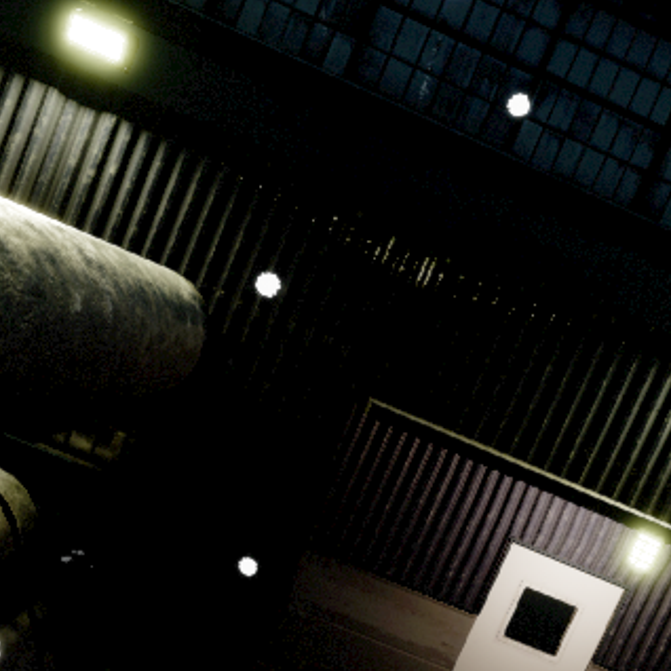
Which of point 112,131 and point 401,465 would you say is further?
point 401,465

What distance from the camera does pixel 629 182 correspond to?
583 centimetres

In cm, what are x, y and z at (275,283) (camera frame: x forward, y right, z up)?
(408, -35, 28)

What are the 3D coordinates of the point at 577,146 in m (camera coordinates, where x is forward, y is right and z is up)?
(5.85, 2.05, 1.56)

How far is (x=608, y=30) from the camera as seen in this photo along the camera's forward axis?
19.2 feet

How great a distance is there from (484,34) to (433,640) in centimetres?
632

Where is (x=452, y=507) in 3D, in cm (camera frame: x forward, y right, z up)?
(764, 138, -203)

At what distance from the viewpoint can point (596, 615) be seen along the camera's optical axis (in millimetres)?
7605

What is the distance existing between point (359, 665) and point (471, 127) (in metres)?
5.98

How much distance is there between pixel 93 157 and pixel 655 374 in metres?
4.99

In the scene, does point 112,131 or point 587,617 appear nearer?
point 112,131

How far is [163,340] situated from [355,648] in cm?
515

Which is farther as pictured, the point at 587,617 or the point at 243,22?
the point at 587,617

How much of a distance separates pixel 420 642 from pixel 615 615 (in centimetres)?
234

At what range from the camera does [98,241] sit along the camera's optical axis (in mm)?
3863

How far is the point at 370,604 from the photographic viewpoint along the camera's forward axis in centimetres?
764

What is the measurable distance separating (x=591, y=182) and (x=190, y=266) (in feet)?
11.3

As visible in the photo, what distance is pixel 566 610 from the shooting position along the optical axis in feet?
25.0

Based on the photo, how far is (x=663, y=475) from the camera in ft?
18.5

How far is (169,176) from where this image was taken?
227 inches

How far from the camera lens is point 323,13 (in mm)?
5916
